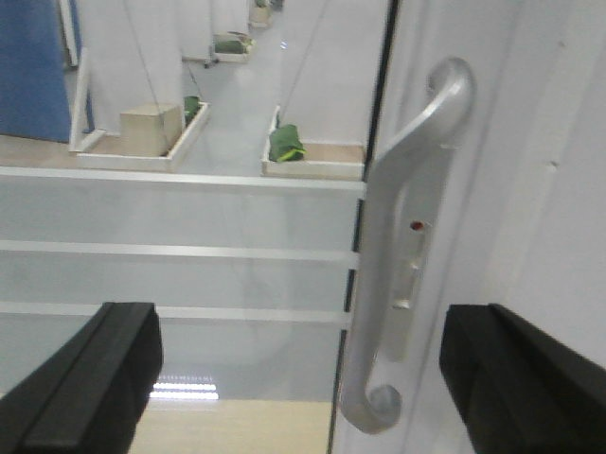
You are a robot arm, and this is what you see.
Depth of the spot at pixel column 57, row 273 from the viewer? Answer in a sentence.
The camera is separated from the spot at pixel column 57, row 273 by 40.6 centimeters.
Figure out whether the spot at pixel column 159, row 190 or the spot at pixel column 61, row 431 is nearer the camera. Answer in a sentence.
The nearer to the camera, of the spot at pixel column 61, row 431 and the spot at pixel column 159, row 190, is the spot at pixel column 61, row 431.
I want to know how far the spot at pixel column 442, row 320 is from the camera. Answer in a sentence.
The distance between the lens and the spot at pixel column 442, row 320 is 40.8 centimeters.
